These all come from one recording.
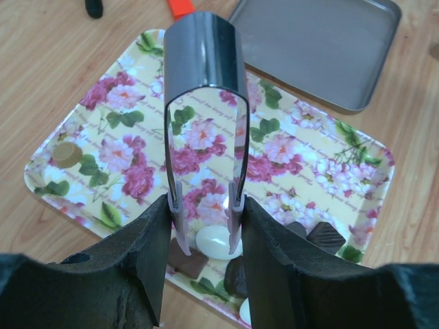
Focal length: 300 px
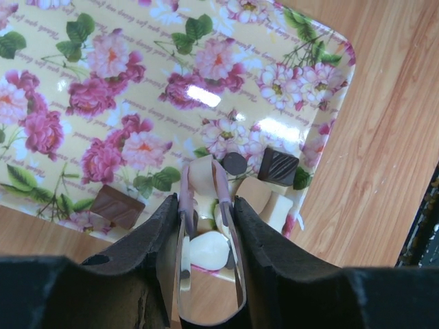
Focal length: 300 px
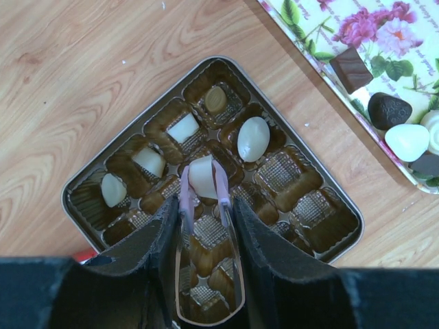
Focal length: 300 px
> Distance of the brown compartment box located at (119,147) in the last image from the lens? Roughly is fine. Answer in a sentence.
The depth is 239 millimetres.
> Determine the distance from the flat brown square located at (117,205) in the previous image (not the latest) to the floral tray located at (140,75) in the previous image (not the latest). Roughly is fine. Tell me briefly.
Around 100 millimetres.
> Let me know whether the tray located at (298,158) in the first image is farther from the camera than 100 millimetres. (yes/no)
Yes
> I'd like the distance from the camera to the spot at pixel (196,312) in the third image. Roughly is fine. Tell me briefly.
Looks like 265 millimetres.
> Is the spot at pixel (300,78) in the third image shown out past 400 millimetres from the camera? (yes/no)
No
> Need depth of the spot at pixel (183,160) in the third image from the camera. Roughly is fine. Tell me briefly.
266 millimetres, roughly.
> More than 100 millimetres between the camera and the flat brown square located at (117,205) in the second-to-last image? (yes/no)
Yes
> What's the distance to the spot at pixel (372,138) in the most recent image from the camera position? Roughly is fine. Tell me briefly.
Around 275 millimetres.
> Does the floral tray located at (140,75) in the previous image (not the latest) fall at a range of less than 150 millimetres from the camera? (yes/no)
No
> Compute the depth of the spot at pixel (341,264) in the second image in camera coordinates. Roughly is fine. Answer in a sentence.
It's 267 millimetres away.
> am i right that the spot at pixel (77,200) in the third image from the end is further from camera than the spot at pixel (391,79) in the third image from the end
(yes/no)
No
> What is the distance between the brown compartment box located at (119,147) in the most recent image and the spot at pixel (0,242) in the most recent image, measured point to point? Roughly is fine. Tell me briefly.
Looks like 193 millimetres.
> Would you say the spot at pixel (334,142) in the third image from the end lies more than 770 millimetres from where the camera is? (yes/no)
No
